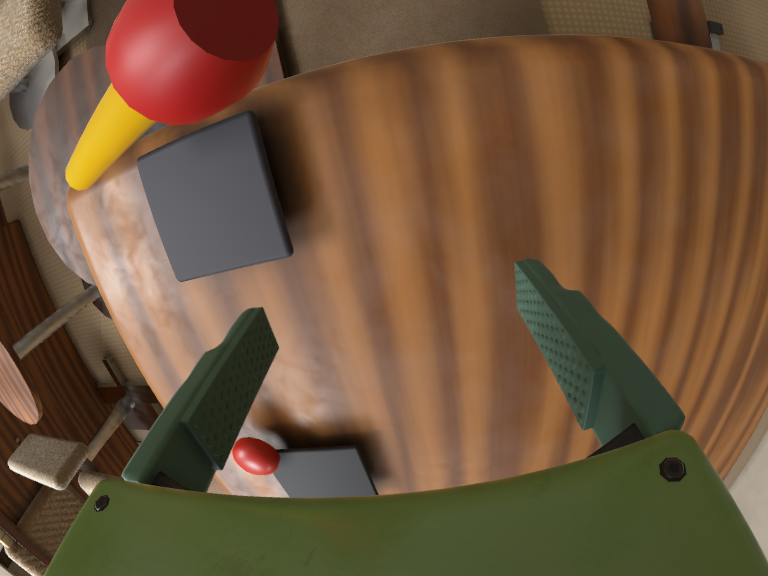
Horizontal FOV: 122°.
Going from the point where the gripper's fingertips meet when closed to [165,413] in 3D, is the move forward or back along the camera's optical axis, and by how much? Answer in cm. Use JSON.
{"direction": "back", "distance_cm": 5.7}

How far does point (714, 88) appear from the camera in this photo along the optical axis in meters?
0.16

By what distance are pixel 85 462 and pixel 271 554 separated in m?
1.65

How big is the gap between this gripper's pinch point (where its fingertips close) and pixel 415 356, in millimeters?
124

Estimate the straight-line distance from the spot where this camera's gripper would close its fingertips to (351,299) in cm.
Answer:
10.0

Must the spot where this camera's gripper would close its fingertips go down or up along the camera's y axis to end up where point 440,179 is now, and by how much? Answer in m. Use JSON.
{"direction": "up", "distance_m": 0.073}

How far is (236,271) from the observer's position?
237 millimetres

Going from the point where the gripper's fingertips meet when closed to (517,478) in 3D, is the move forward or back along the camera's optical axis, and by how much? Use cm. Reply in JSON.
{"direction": "back", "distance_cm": 10.4}

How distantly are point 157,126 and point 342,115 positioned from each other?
0.18m

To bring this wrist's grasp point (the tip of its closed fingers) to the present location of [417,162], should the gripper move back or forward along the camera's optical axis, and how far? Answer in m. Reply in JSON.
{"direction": "forward", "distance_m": 0.056}

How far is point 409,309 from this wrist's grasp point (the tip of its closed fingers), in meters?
0.10

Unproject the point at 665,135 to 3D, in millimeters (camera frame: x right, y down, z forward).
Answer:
(193, -105, 180)

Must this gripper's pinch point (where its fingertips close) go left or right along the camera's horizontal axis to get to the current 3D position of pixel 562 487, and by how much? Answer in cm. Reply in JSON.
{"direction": "right", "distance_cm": 2.1}

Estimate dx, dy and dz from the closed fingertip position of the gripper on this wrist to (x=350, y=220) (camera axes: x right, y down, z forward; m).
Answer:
(-0.023, -0.050, 0.073)

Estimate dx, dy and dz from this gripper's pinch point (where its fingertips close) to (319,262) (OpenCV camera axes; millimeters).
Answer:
(-44, -25, 86)

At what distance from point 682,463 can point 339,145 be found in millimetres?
209

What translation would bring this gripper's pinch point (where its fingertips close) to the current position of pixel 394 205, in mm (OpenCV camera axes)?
(4, -58, 68)

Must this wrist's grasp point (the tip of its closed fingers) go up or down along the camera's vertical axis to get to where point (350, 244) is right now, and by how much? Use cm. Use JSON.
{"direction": "up", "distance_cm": 3.6}

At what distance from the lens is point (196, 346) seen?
26.8 cm

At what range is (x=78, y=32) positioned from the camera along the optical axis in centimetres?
68.8
